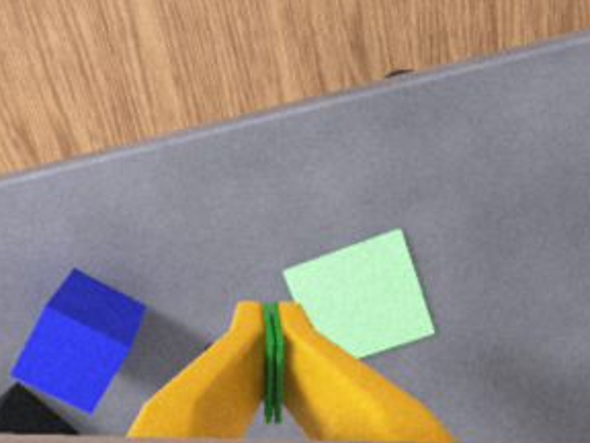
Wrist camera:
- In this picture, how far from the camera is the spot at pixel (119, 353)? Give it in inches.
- 7.6 in
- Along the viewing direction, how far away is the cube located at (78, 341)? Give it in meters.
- 0.191 m
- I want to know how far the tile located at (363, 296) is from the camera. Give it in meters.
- 0.235 m
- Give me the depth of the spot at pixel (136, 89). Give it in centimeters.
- 99.8 cm
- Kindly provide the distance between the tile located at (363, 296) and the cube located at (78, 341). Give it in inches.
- 4.8 in
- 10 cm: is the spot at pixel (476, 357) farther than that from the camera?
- yes
